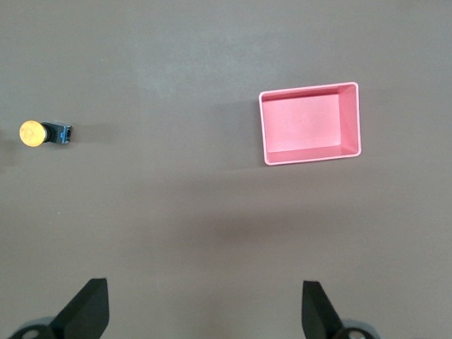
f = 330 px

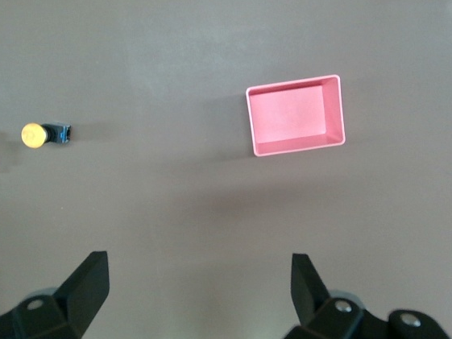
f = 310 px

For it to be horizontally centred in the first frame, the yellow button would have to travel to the right.
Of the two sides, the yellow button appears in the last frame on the left.
